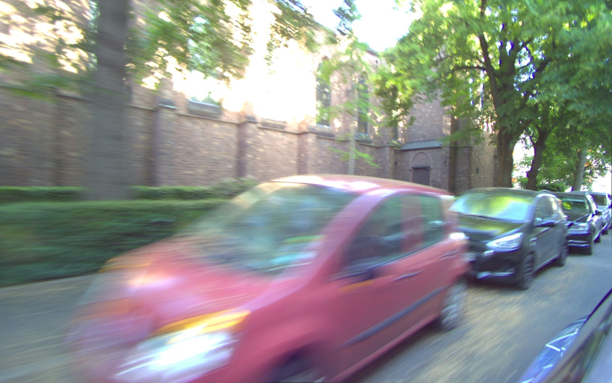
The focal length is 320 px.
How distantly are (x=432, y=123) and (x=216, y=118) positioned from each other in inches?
829

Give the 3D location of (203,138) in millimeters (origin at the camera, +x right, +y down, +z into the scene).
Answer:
(-5677, -2728, 18295)

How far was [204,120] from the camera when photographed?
18279 mm

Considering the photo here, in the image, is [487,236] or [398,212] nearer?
[398,212]

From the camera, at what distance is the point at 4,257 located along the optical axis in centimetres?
464

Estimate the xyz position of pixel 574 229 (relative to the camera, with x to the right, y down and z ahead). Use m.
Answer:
(6.46, 0.94, 7.50)

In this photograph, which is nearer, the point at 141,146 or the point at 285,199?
the point at 285,199

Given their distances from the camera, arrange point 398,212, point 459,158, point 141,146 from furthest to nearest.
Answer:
point 459,158, point 141,146, point 398,212

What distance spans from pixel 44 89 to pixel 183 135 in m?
12.1

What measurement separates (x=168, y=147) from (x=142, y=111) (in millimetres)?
2374

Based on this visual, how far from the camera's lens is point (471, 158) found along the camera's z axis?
27.6 m

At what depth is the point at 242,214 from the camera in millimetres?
2733

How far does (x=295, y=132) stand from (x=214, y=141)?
248 inches

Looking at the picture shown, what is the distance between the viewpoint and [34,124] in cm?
1254

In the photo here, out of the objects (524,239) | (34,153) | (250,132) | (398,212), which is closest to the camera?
(398,212)

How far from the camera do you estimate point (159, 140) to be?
15669 millimetres

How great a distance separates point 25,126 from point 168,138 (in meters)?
5.57

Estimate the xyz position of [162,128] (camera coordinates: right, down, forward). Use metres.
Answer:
(-6.90, -2.82, 15.68)

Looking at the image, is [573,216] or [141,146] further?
[141,146]

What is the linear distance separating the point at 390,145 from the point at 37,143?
24.1 metres

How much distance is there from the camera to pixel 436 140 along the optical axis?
29.5 metres

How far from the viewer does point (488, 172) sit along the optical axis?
33.1m

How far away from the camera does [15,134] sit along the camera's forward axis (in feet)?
42.8
